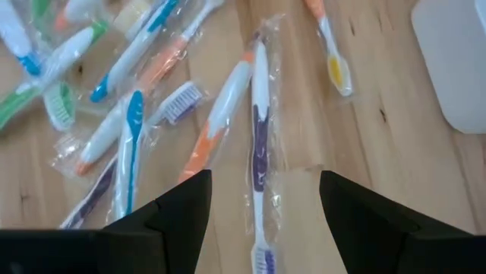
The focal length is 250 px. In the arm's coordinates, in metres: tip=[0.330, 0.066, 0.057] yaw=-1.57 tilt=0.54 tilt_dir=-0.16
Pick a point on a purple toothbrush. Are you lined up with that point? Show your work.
Purple toothbrush: at (259, 144)
Spot straight below the gripper: (248, 180)
Error right in the image ~ 0.008 m
Error up in the image ~ 0.025 m
Image right, in the arm's axes = (cos(yaw), sin(yaw)) = (cos(-1.57), sin(-1.57)) = (0.001, -1.000)
Image up, in the arm's axes = (-sin(yaw), cos(yaw)) = (1.000, 0.001)
Move = error right * image right + error up * image up = 0.008 * (0.001, -1.000) + 0.025 * (1.000, 0.001) = (0.025, -0.008) m
Target = tip + move = (0.330, 0.066) + (0.025, -0.008) = (0.355, 0.058) m
Length of the move = sqrt(0.025**2 + (-0.008)**2) = 0.026 m
Lined up (within 0.02 m)? 0.026 >= 0.02, so no
